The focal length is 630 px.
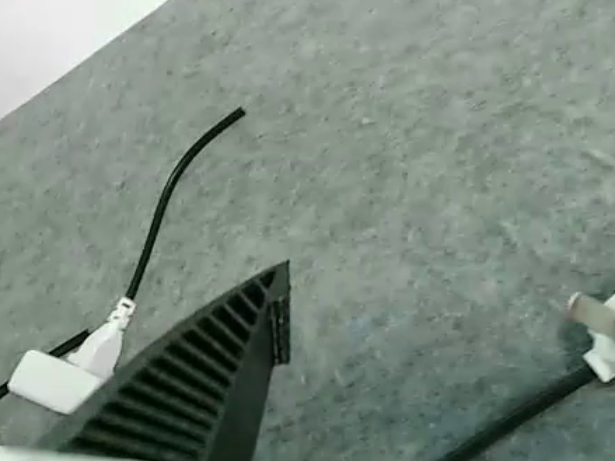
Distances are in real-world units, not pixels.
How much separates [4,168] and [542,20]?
13.53 inches

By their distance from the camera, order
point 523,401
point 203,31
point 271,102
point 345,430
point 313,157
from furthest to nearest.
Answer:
1. point 203,31
2. point 271,102
3. point 313,157
4. point 345,430
5. point 523,401

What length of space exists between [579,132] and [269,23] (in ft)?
0.65

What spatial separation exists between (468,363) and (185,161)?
0.19 metres

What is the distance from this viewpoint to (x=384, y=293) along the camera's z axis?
0.28 metres

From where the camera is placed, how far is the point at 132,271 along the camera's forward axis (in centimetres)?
34.1

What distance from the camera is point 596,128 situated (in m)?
0.27

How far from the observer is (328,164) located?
1.043 ft

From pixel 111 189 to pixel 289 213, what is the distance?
0.12 meters

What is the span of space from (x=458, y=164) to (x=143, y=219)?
0.573 feet

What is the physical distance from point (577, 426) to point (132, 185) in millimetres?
260

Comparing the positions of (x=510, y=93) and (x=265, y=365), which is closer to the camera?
(x=265, y=365)

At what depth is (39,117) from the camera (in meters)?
0.43

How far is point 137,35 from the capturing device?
428 mm

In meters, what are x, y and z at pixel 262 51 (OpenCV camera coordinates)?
(-0.027, -0.107, 0.372)

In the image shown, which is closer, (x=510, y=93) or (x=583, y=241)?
(x=583, y=241)

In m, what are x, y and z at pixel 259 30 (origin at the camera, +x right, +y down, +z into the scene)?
(-0.029, -0.123, 0.381)

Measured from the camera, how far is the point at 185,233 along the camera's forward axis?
33.7cm

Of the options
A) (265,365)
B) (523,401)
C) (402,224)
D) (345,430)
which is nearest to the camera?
(265,365)

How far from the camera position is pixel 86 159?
0.39 metres

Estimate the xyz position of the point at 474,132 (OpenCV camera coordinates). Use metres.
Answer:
(0.078, -0.046, 0.292)

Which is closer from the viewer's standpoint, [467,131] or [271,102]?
[467,131]

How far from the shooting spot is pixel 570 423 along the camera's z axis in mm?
230
